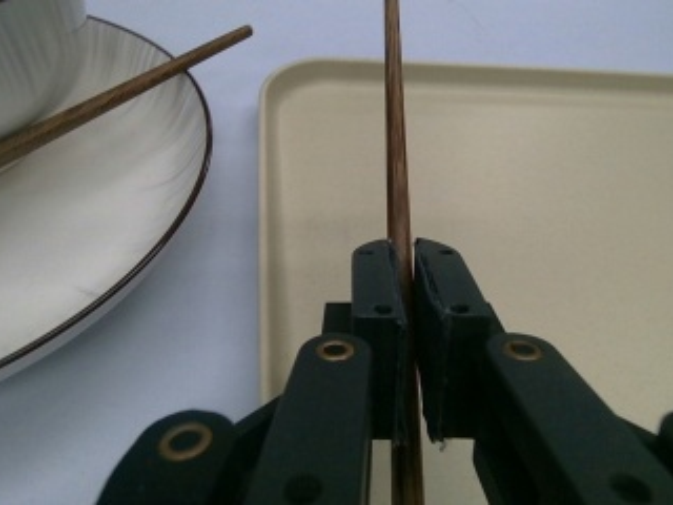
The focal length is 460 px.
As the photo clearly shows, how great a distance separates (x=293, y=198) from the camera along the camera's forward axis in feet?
0.57

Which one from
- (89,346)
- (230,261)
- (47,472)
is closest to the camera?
(47,472)

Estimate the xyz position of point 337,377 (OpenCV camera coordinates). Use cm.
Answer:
(0.0, 1.8, 6.5)

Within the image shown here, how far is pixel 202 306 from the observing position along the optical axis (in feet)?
0.48

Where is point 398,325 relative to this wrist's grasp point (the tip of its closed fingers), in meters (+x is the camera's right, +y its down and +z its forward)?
(-0.004, 0.006, -0.035)

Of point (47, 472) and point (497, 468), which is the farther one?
point (47, 472)

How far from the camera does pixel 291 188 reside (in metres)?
0.18

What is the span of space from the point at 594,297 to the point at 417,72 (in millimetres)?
139

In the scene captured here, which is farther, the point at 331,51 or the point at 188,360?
the point at 331,51

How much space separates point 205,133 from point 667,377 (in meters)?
0.17

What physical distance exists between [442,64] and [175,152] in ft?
0.47

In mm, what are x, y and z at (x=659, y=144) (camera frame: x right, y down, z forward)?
(167, -56, 227)

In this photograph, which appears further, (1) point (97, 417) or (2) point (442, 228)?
(2) point (442, 228)

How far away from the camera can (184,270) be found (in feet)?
0.51

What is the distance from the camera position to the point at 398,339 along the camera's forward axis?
77mm

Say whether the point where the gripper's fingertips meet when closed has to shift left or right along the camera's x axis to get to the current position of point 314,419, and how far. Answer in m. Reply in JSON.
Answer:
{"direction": "left", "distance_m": 0.018}

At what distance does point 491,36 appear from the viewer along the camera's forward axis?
0.28 meters

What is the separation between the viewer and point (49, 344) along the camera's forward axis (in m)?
0.10

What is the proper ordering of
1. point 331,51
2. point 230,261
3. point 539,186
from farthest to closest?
point 331,51 > point 539,186 > point 230,261

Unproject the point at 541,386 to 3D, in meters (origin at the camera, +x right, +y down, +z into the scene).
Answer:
(0.028, 0.018, 0.062)

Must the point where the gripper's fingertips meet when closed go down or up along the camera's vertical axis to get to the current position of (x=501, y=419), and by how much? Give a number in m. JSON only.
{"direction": "down", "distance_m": 0.018}

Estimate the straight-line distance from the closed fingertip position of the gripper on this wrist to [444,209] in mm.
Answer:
78

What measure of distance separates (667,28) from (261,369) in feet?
1.29

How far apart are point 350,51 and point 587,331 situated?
0.622ft

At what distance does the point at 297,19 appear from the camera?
0.27 metres

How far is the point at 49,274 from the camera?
0.466ft
